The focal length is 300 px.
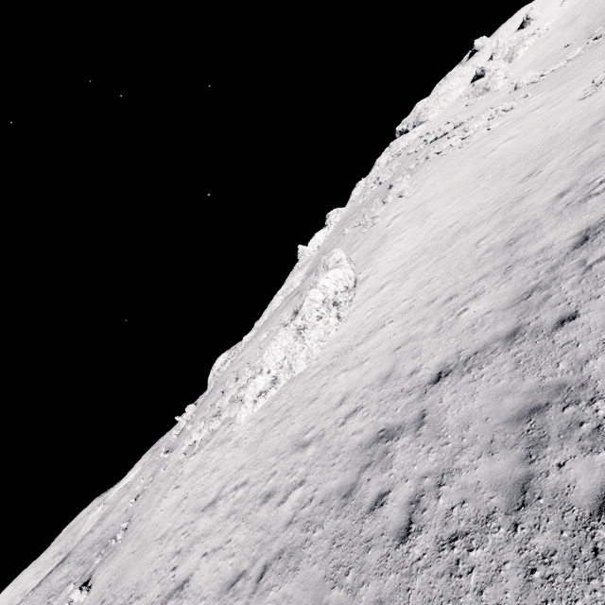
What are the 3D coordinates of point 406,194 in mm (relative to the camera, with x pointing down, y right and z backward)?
(-9873, 9442, -27594)

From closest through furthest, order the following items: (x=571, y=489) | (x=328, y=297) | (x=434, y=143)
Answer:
(x=571, y=489), (x=328, y=297), (x=434, y=143)

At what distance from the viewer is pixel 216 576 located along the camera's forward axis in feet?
30.2

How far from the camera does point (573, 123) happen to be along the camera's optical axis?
55.9ft

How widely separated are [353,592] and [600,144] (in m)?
18.7

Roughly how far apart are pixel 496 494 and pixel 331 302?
13.7 m

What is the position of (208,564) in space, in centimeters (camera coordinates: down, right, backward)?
(864, -310, -997)

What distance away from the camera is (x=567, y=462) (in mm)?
4562

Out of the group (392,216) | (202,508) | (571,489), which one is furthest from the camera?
(392,216)

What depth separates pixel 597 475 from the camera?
4172 mm

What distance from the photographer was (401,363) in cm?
1063

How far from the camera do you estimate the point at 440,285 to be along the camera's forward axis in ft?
43.4

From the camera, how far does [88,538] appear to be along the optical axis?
7244 cm

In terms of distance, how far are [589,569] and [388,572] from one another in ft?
10.1

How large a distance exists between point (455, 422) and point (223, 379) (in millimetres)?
24176

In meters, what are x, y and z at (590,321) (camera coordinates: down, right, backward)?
(0.40, 5.99, -6.30)

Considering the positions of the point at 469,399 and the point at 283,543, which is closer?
the point at 469,399

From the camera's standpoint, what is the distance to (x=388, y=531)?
5.98m

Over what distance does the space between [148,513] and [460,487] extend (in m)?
19.7

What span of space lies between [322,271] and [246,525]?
1762 centimetres

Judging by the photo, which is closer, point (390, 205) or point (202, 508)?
point (202, 508)

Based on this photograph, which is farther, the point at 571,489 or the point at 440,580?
the point at 440,580

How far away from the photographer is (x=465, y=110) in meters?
49.5
